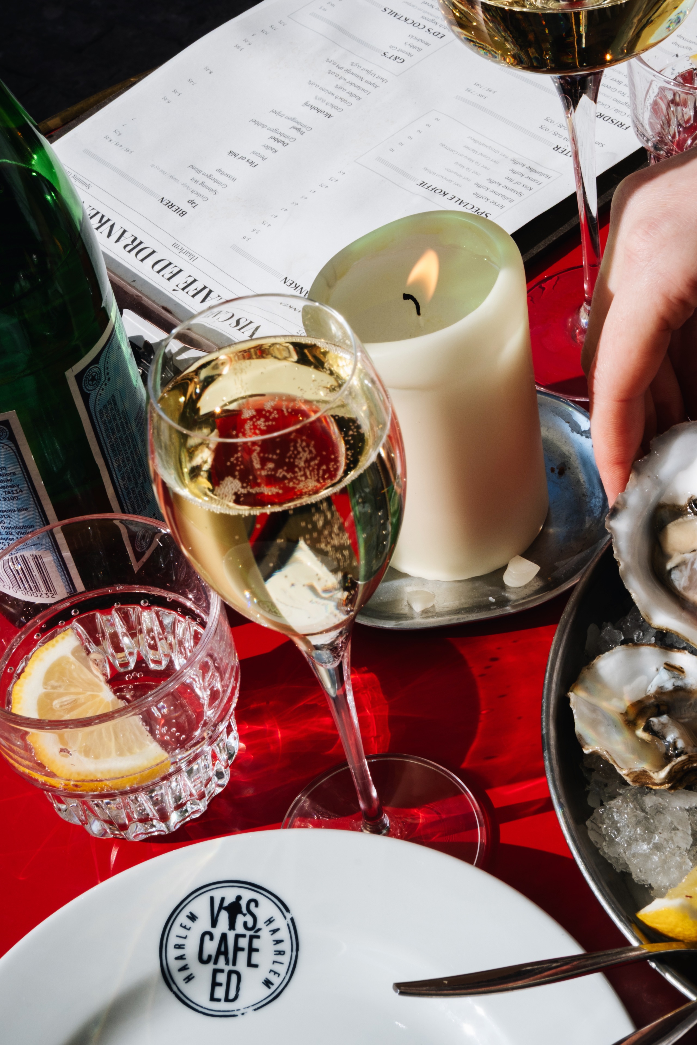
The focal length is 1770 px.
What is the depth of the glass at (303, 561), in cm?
50.4
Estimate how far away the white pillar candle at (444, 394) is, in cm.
63.0
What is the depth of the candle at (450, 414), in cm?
63.0
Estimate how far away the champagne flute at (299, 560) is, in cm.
50.4
